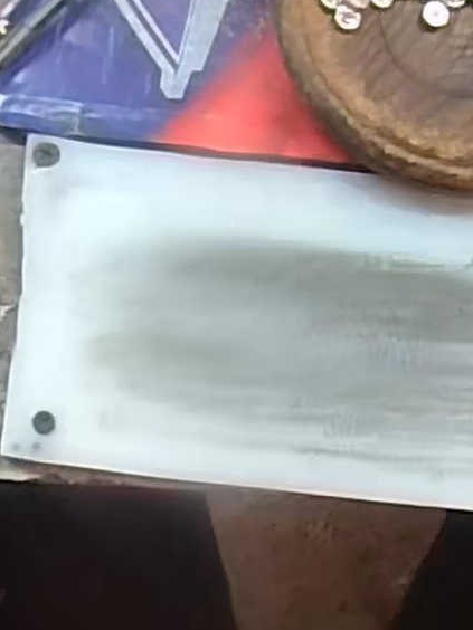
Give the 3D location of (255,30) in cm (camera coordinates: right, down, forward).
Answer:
(0.6, -8.7, 26.3)

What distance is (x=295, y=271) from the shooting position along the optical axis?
0.798 feet

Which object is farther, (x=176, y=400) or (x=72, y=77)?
(x=72, y=77)

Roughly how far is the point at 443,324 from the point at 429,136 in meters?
0.055

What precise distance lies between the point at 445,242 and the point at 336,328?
0.042 meters

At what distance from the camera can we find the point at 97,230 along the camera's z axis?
9.58 inches

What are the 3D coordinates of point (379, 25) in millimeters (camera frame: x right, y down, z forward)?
(43, -87, 257)

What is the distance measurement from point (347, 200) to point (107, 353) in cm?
8.2

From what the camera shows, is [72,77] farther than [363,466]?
Yes

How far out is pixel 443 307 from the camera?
9.44 inches

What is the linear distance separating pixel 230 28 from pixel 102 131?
5.1cm

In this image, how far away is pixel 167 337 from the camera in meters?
0.238

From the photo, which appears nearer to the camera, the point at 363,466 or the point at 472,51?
the point at 363,466

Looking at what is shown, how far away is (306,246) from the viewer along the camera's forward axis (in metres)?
0.245

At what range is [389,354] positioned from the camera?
236 millimetres

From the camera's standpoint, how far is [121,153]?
9.84 inches

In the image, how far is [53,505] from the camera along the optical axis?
381 millimetres

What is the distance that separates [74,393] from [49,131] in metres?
0.077

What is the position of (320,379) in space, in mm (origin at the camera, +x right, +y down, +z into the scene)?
(24, 18, 236)

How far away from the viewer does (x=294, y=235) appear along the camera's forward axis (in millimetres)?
245
